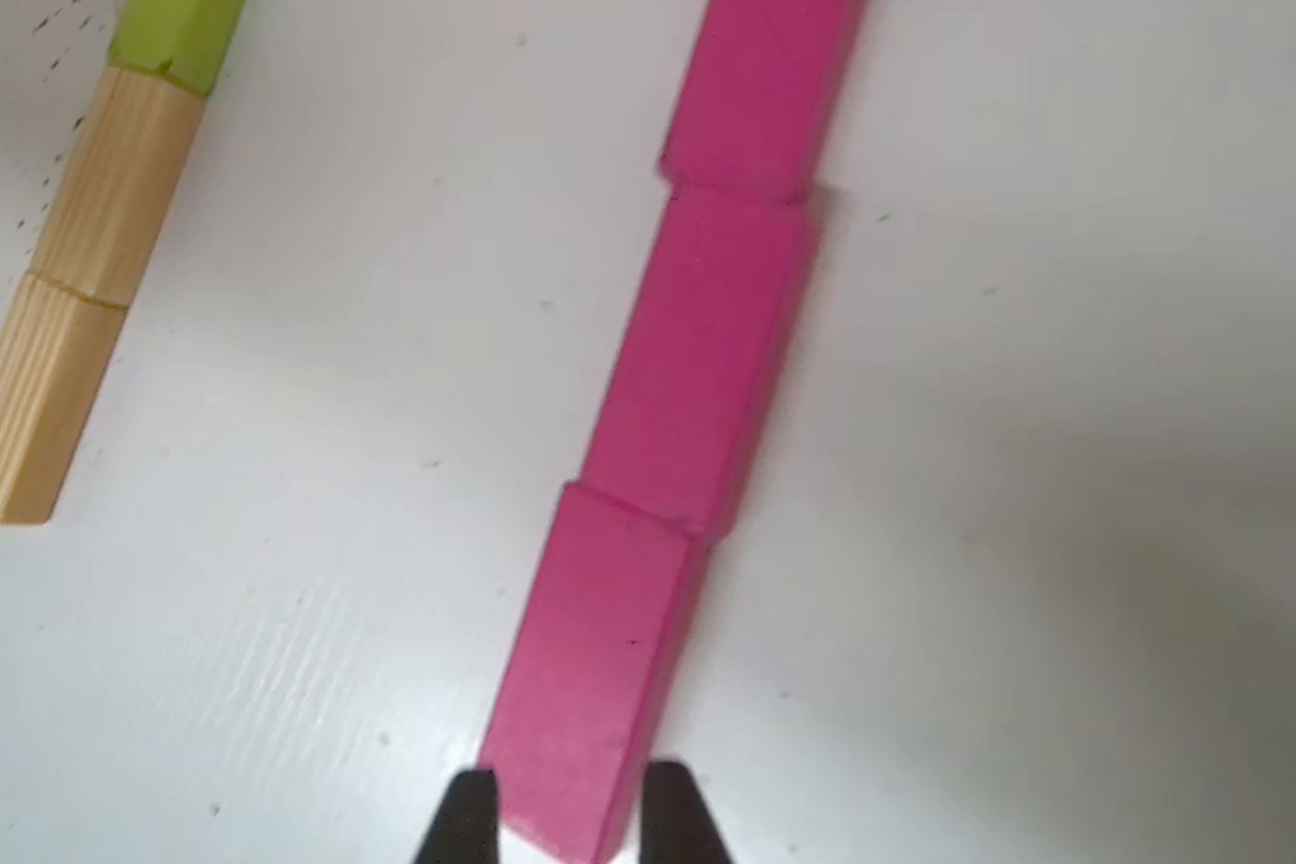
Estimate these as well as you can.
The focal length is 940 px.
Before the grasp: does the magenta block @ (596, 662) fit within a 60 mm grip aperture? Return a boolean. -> True
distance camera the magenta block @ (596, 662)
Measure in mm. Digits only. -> 177
